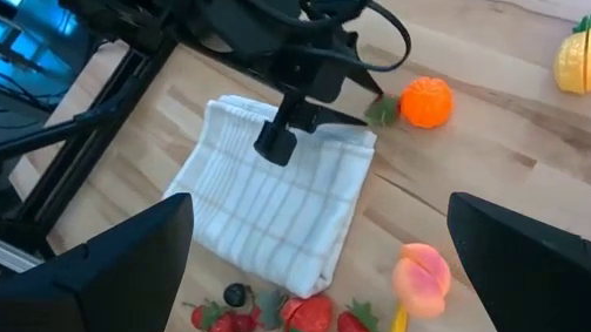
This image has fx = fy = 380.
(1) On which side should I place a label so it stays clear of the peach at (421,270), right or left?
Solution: Left.
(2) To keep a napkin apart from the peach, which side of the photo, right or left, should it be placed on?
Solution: Left.
